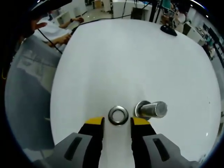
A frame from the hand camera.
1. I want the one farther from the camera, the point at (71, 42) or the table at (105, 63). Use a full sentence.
Between the point at (71, 42) and the table at (105, 63), the object deeper in the scene is the point at (71, 42).
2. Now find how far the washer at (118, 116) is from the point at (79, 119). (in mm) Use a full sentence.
The vector from the point at (79, 119) to the washer at (118, 116) has a length of 75 mm.
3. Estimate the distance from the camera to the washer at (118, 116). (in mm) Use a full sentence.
The estimated depth of the washer at (118, 116) from the camera is 123 mm.
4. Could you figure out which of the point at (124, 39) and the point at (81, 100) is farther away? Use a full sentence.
When the point at (124, 39) and the point at (81, 100) are compared by camera distance, the farther is the point at (124, 39).
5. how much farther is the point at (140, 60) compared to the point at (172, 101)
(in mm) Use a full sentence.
From the camera, the point at (140, 60) is more distant than the point at (172, 101) by 37 mm.
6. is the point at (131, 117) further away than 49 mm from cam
yes
